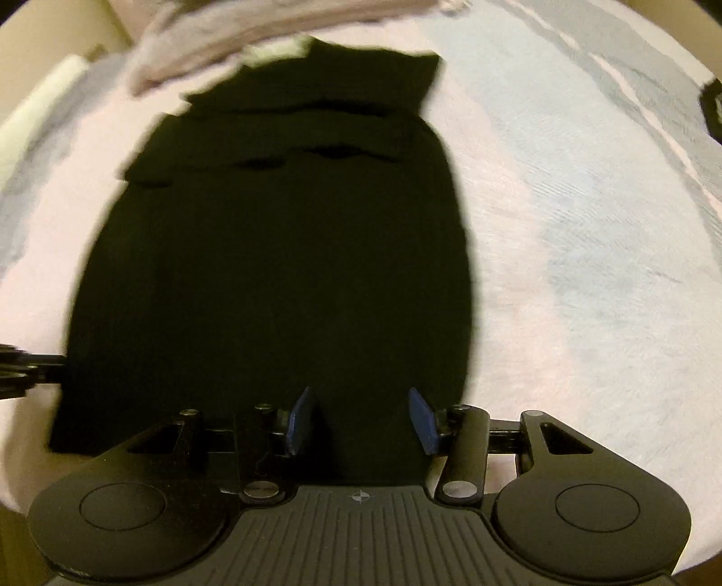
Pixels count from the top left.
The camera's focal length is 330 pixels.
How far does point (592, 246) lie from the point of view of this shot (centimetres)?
17.9
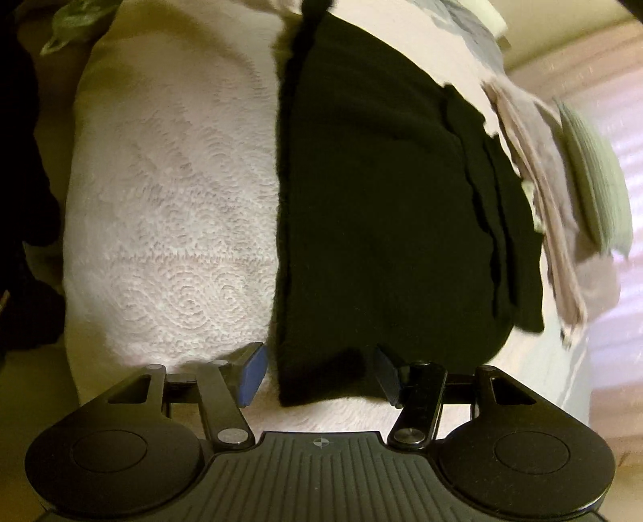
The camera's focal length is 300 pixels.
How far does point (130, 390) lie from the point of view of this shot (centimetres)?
7.0
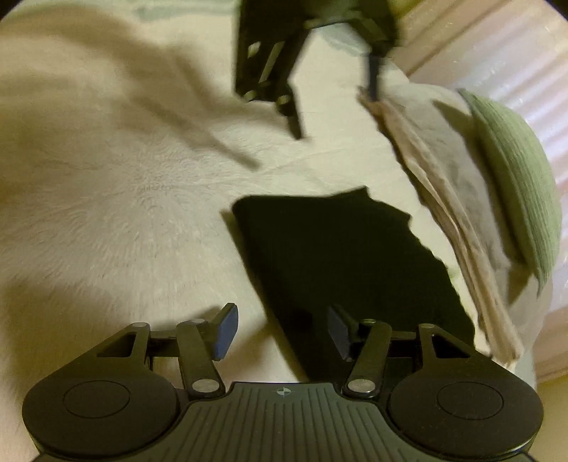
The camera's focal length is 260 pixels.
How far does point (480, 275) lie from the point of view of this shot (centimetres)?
42.7
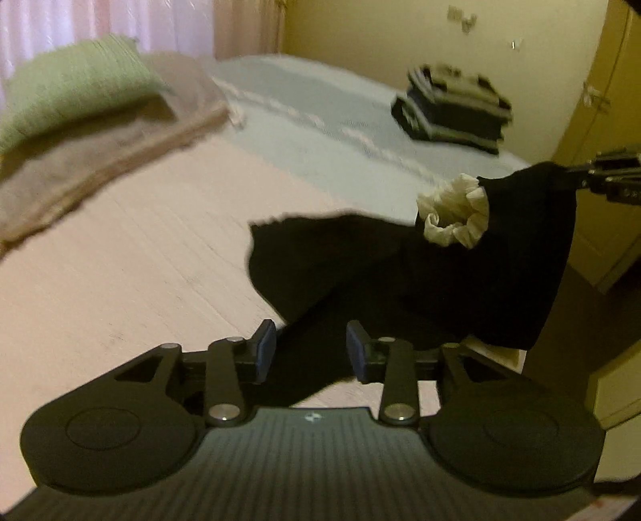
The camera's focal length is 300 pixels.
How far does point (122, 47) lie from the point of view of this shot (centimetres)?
45.8
